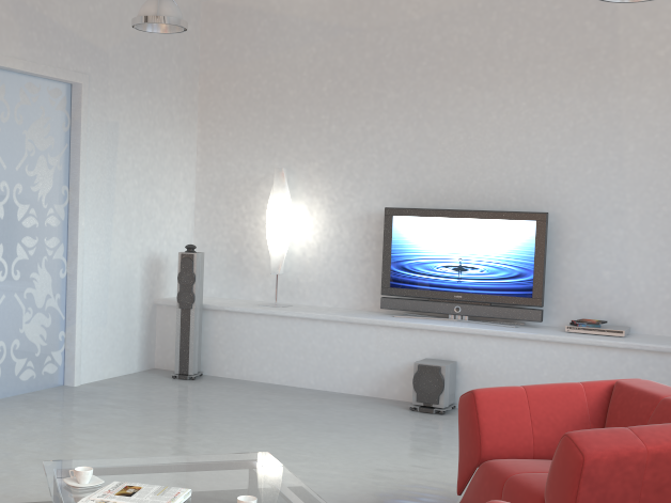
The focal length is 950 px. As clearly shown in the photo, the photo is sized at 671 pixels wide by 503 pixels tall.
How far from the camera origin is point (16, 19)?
269 inches

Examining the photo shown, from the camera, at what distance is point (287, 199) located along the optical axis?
8437 millimetres

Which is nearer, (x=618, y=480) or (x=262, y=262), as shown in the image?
(x=618, y=480)

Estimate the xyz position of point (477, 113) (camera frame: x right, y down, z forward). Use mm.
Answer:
(1179, -1154, 8067)

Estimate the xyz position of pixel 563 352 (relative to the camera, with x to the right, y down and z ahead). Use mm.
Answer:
(1698, 760, 7221)

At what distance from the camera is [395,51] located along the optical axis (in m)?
8.34

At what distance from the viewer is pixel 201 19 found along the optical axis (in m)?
9.14

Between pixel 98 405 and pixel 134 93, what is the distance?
111 inches

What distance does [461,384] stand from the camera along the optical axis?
24.7 feet

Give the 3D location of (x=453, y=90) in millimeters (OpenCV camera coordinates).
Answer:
(994, -1366, 8147)

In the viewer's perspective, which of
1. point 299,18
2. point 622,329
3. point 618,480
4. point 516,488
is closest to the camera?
point 618,480

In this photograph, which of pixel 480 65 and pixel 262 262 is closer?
pixel 480 65

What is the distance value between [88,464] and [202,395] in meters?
3.24

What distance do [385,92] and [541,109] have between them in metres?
1.36

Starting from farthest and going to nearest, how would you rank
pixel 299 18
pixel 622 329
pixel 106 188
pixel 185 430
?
pixel 299 18 → pixel 106 188 → pixel 622 329 → pixel 185 430

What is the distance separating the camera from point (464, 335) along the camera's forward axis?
7521 mm

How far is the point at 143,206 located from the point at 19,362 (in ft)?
6.29

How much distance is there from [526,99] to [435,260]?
4.92 feet

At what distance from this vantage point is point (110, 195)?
26.1 ft

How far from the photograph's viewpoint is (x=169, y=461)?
4408 millimetres

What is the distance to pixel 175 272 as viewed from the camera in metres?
8.95

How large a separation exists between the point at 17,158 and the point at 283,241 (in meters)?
2.47

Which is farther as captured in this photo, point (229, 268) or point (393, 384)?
point (229, 268)
